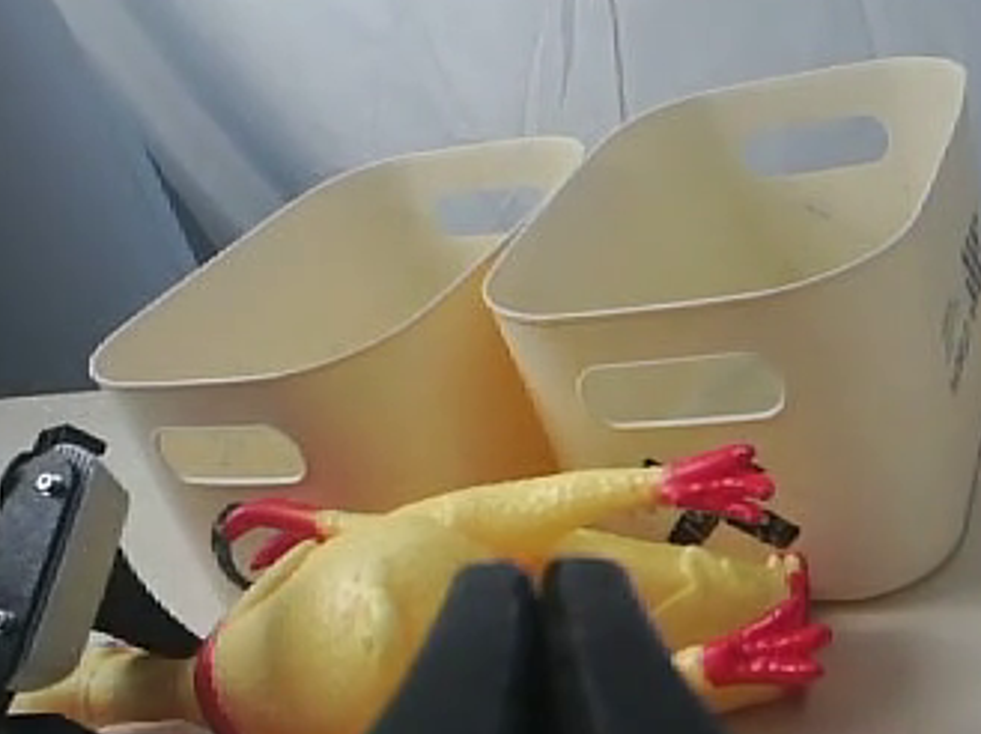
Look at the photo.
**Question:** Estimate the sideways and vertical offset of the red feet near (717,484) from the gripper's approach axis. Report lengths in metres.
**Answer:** The gripper should go 0.057 meters to the right and 0.146 meters down.

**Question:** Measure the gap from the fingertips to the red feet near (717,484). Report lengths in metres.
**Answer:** Distance is 0.340 meters.

